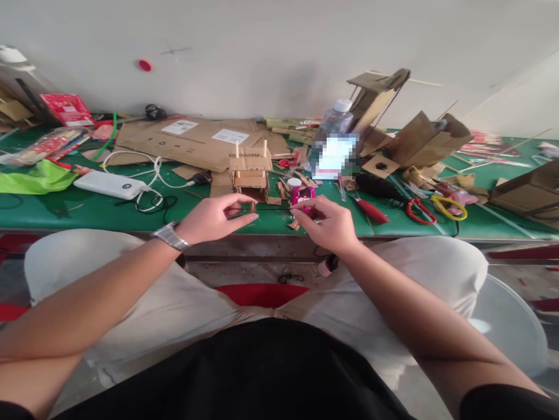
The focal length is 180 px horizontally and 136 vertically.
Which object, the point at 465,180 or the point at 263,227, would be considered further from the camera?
the point at 465,180

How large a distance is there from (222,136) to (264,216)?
395 mm

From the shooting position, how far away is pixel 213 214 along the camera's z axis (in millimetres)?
290

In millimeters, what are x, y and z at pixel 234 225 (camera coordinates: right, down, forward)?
(-75, 35, 299)

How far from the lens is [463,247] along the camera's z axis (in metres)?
0.36

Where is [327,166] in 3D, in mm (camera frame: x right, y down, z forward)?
(130, -156, 503)

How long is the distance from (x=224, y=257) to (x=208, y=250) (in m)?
0.13

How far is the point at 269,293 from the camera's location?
583 millimetres

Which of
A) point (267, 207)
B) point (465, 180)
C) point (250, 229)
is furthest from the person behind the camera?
point (465, 180)

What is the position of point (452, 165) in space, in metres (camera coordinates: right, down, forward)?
(0.607, -0.209, 0.680)

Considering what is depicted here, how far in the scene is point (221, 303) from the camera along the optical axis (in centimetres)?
40.8

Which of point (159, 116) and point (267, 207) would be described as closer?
point (267, 207)

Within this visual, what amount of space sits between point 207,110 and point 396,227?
811 millimetres

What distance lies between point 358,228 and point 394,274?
17.8 cm

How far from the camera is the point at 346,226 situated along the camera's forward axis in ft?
0.96

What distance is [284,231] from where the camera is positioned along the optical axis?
16.29 inches

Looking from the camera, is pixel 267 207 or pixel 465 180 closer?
pixel 267 207

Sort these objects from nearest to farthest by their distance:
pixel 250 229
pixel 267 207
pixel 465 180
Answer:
pixel 250 229
pixel 267 207
pixel 465 180

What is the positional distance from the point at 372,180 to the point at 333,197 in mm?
111

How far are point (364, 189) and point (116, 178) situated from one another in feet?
2.09

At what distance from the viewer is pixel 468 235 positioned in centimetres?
48.2

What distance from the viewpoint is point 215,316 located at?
0.36m

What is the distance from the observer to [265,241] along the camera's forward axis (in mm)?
1116
